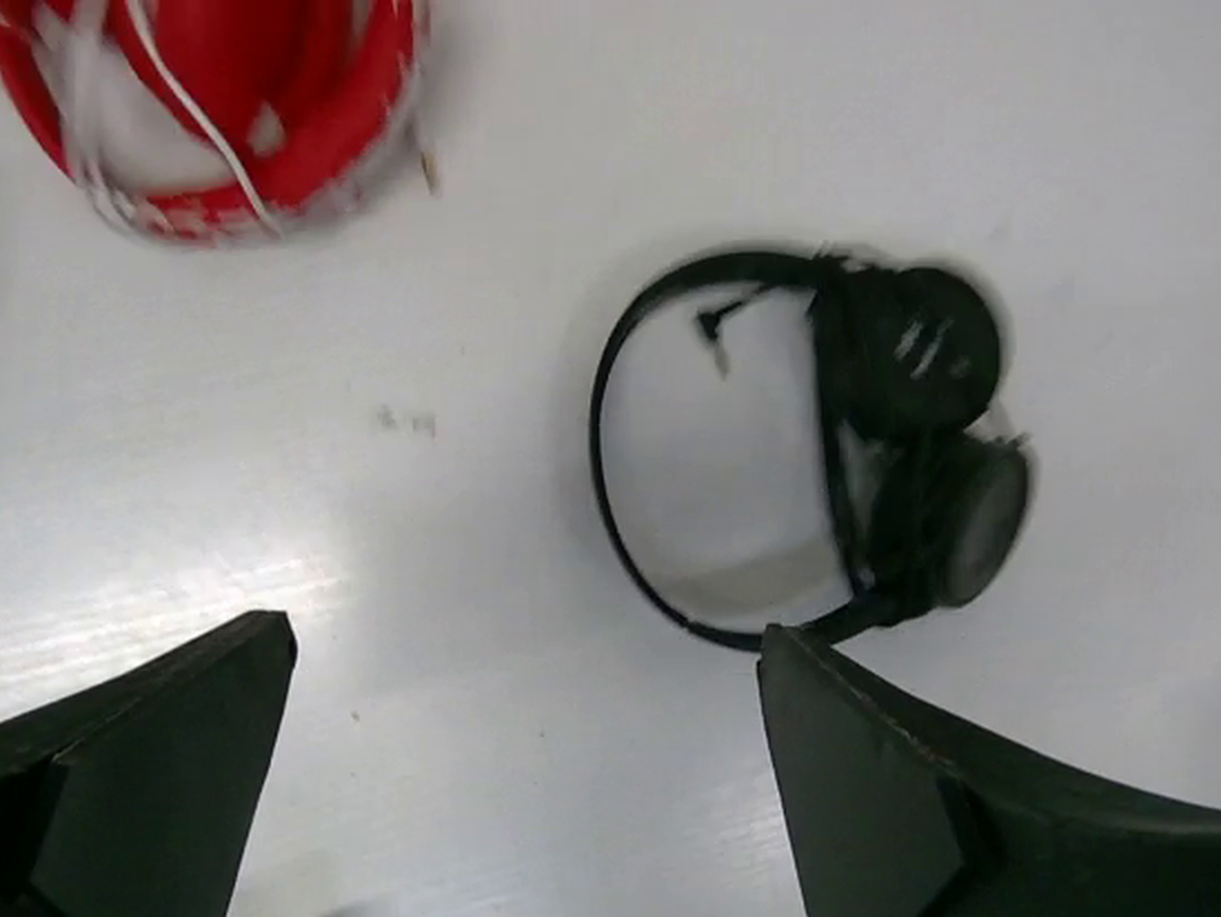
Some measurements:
Down or up in the picture: which way must the headphones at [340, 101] go to end up at the earcup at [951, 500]? down
From the viewpoint of the camera, is the earcup to the right or left of the headphones? right
I need to know whether the earcup is too wide for fingers that open to 3cm. Is it? yep
